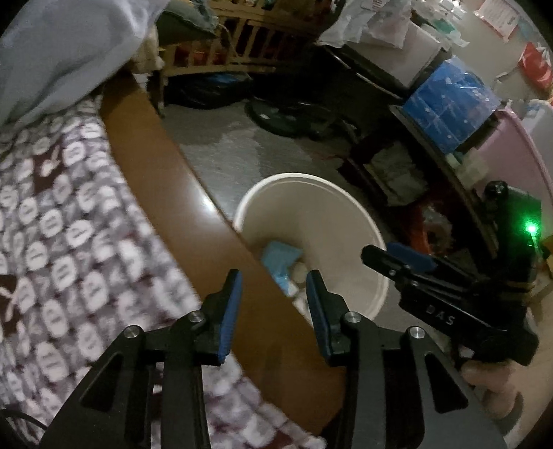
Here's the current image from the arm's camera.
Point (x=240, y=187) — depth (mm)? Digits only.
781
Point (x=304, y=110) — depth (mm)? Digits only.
1137
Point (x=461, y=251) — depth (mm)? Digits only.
735
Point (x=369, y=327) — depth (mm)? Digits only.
70
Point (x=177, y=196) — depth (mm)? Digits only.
176
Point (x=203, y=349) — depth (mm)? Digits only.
64
